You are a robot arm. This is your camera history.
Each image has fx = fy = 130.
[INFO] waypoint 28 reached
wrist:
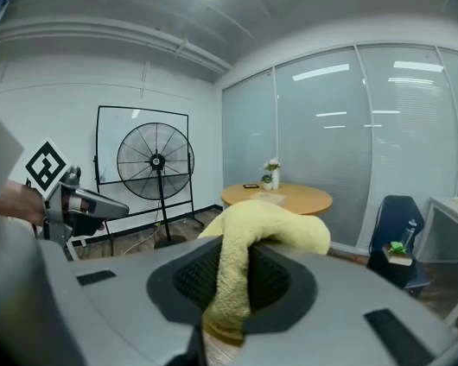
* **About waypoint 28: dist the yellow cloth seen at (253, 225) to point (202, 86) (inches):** 112.1
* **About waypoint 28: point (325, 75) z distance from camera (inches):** 37.9
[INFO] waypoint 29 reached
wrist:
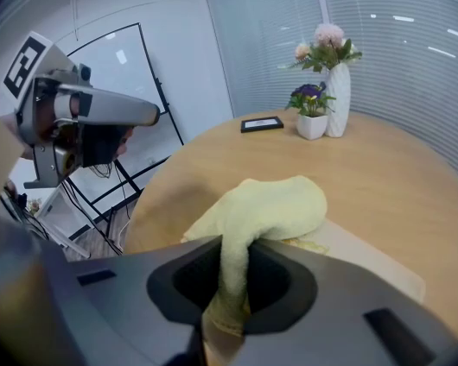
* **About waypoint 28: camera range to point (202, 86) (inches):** 83.8
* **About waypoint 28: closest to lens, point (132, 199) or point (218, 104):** point (132, 199)
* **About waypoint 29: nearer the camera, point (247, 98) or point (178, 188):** point (178, 188)
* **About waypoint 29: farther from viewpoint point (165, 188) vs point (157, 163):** point (157, 163)
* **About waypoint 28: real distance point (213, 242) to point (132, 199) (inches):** 80.3
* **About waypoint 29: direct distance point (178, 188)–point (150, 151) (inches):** 52.5
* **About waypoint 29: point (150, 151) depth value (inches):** 51.8
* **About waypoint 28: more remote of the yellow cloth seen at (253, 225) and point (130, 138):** point (130, 138)
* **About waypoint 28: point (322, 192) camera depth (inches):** 41.5
